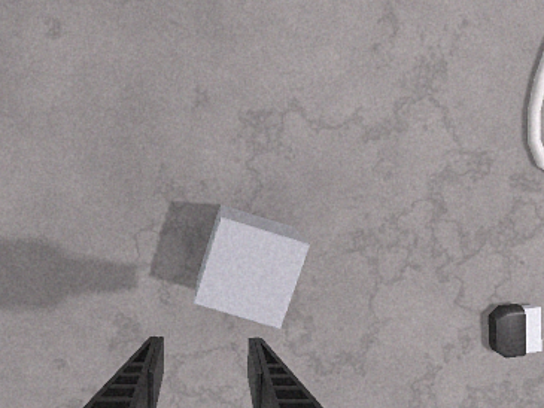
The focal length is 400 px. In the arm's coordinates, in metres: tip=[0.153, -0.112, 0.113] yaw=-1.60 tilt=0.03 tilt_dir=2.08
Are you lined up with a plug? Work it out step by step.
Plug: pixel (514, 329)
Where the gripper would land: (209, 303)
Error right in the picture: about 0.188 m
Error up in the picture: about -0.027 m
Picture right, in the arm's axes = (cos(yaw), sin(yaw)) = (cos(-1.60), sin(-1.60)) = (-0.029, -1.000)
Picture up, in the arm's axes = (-sin(yaw), cos(yaw)) = (1.000, -0.029)
Move = error right * picture right + error up * picture up = 0.188 * (-0.029, -1.000) + (-0.027) * (1.000, -0.029) = (-0.032, -0.187) m
Goal = tip + move = (0.153, -0.112) + (-0.032, -0.187) = (0.121, -0.299) m
Length of the move = sqrt((-0.032)^2 + (-0.187)^2) = 0.190 m
Lined up (within 0.02 m)? 0.190 >= 0.02, so no
